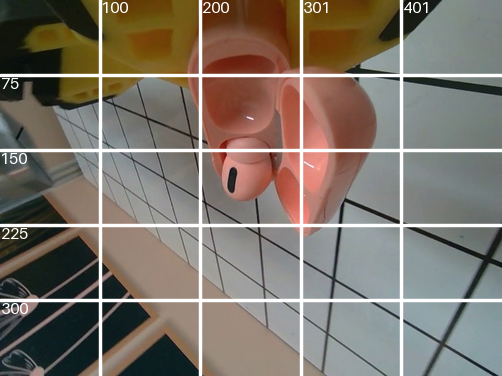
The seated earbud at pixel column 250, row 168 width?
15 mm

